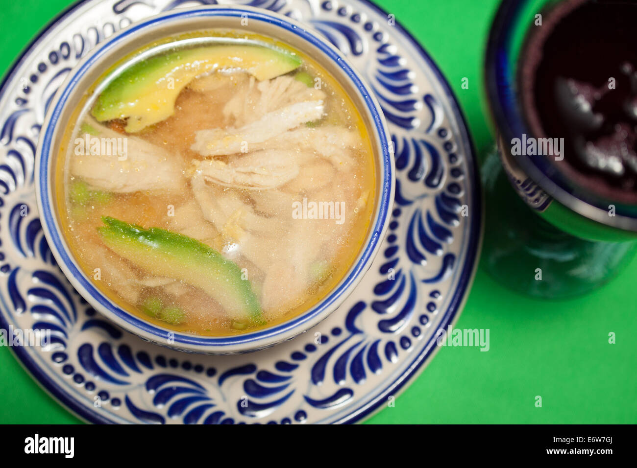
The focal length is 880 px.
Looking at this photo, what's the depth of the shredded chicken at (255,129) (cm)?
approximately 35 cm

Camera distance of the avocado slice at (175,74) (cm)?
approximately 36 cm

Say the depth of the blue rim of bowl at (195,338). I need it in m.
approximately 0.33 m

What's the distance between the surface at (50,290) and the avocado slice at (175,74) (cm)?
approximately 11 cm

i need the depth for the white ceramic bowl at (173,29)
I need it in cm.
approximately 35 cm

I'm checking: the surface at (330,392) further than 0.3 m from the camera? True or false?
true

